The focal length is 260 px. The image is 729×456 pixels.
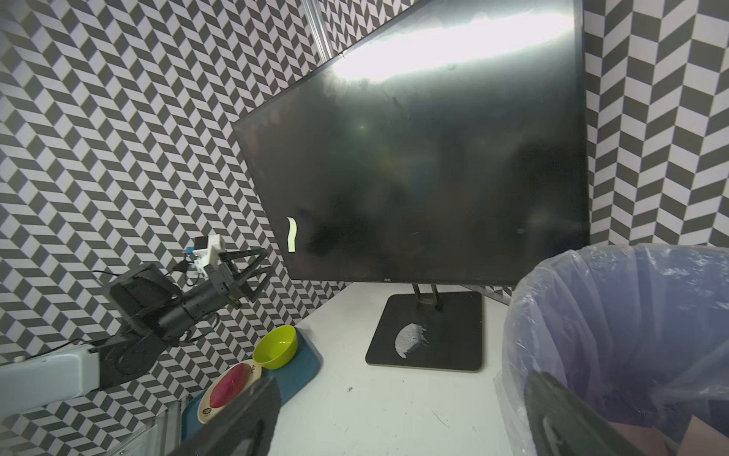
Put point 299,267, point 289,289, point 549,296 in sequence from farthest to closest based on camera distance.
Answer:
1. point 289,289
2. point 299,267
3. point 549,296

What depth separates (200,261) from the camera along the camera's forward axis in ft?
1.45

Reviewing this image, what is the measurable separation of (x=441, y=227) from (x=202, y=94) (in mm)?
601

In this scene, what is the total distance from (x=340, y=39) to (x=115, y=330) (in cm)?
80.4

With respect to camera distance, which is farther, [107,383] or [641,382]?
[107,383]

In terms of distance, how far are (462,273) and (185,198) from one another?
0.62m

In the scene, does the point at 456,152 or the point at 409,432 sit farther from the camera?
the point at 409,432

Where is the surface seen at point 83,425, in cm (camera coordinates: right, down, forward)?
(-63.1, 37.1, 54.0)

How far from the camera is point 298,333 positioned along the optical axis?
697 mm

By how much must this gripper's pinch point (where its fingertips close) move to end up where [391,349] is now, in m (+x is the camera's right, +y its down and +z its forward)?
(0.020, 0.175, 0.456)

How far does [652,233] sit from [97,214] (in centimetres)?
96.4

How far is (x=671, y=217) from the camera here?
0.34 meters

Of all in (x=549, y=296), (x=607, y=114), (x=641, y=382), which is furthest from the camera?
(x=607, y=114)

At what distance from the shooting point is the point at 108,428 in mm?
566

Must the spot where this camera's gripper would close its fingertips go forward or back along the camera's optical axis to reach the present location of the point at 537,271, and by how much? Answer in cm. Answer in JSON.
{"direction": "forward", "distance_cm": 16.0}

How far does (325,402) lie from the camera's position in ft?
1.66

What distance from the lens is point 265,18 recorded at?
618 mm

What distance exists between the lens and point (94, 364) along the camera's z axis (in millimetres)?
342

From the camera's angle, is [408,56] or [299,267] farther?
[299,267]

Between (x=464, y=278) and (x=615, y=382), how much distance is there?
0.643ft

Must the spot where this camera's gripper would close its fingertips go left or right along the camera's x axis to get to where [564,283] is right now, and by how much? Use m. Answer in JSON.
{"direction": "right", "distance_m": 0.179}

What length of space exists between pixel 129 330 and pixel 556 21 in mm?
661

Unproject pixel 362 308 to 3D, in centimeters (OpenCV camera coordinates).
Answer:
(-4.6, 18.6, 70.7)

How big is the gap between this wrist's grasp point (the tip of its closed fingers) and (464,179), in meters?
0.28

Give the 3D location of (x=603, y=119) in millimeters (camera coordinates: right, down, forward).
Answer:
(303, -148, 344)

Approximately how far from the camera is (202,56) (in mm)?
560

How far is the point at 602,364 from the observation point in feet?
0.93
